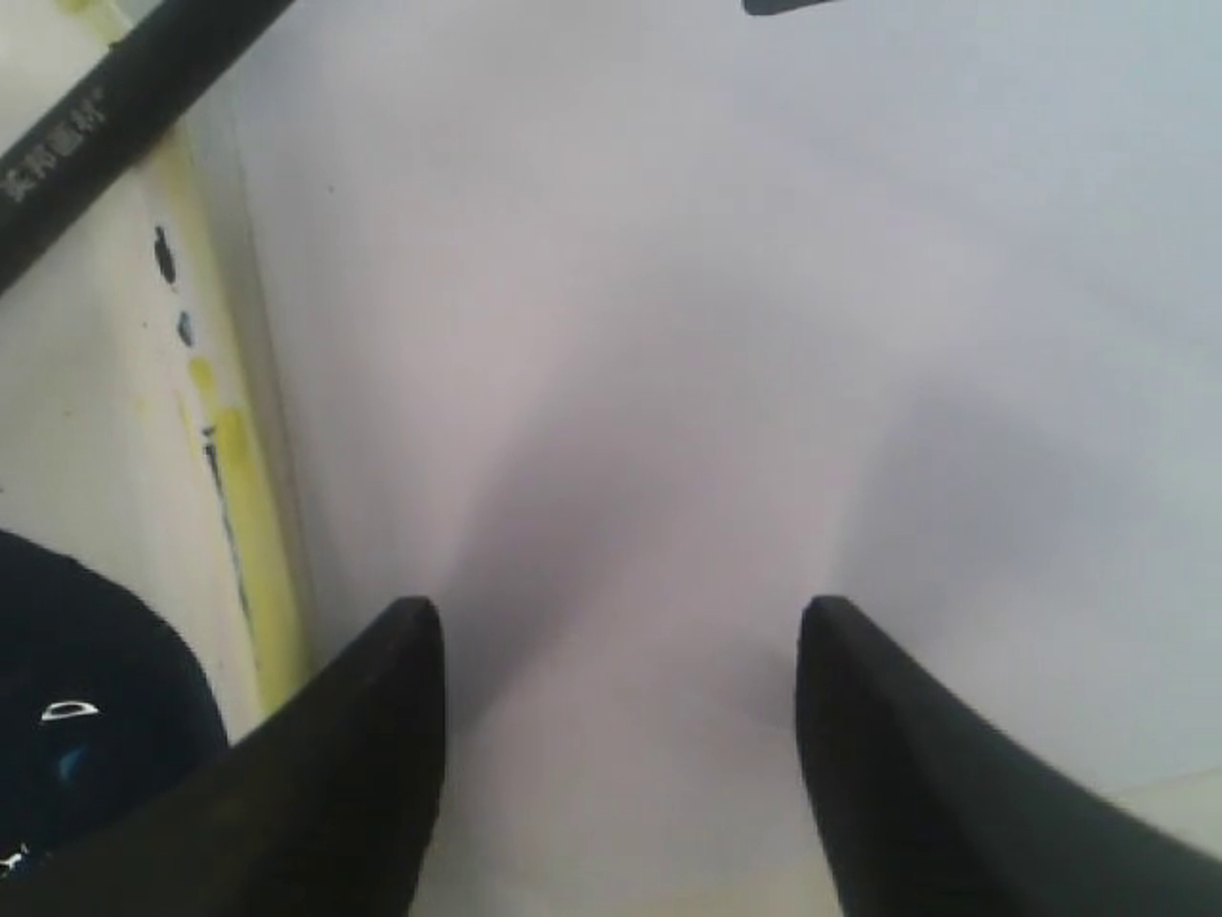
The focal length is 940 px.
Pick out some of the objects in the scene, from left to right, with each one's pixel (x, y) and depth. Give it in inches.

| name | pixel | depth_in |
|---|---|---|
| black round object | [104, 707] | 4.9 |
| yellow-stained white strip | [130, 447] | 5.2 |
| black marker | [159, 69] | 4.8 |
| white paper sheet | [621, 337] | 5.5 |
| yellow-stained white strip | [1188, 809] | 5.0 |

